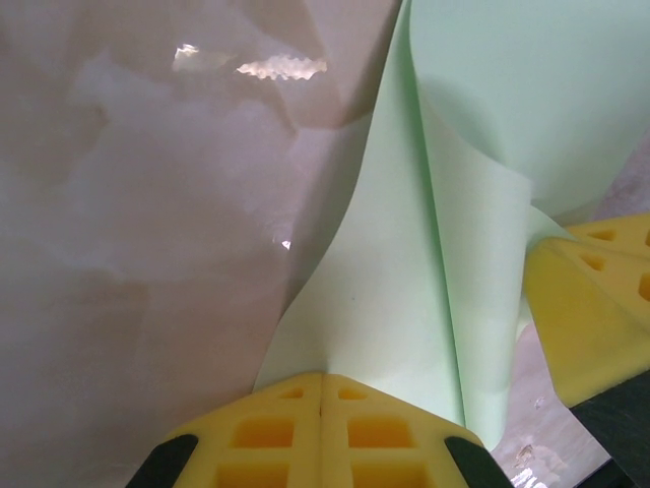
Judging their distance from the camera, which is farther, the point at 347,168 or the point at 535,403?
the point at 535,403

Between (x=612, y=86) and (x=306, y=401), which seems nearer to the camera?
(x=306, y=401)

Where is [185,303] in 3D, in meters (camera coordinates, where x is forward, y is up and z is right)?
(0.067, -0.009, -0.022)

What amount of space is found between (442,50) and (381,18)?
0.014m

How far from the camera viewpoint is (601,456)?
31.0 centimetres

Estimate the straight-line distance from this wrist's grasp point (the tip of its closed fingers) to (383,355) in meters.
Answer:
0.017

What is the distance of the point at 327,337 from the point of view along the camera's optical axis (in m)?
0.086

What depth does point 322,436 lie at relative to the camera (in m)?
0.064

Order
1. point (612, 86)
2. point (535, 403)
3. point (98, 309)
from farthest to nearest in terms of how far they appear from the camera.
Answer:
point (535, 403) > point (612, 86) > point (98, 309)

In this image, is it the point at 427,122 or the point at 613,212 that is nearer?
the point at 427,122

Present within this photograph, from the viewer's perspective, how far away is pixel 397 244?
0.277 feet

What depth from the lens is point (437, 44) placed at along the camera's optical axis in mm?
69

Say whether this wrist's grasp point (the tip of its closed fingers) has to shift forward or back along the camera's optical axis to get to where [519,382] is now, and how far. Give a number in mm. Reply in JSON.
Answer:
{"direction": "forward", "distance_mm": 62}

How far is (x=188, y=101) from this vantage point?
0.054 metres

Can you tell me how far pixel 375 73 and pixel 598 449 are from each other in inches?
13.62

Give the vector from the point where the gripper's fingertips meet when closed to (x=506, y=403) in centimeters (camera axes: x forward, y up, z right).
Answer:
(2.4, -1.2, 5.5)

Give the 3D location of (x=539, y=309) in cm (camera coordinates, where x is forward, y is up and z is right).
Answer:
(9.1, -1.4, 5.1)

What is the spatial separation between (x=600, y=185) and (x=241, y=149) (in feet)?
0.374

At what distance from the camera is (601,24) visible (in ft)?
0.287

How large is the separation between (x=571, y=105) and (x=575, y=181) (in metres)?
0.025

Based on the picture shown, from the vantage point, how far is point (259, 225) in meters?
0.068

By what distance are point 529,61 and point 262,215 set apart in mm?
63

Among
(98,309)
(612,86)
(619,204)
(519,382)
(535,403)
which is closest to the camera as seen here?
(98,309)

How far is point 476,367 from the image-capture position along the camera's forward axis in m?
0.103

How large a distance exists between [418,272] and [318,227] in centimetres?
2.9

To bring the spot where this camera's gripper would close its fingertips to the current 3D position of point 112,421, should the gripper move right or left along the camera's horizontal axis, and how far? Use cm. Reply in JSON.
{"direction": "left", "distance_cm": 3.7}

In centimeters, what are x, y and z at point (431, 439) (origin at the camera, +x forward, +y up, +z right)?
(6.3, -3.0, 1.8)
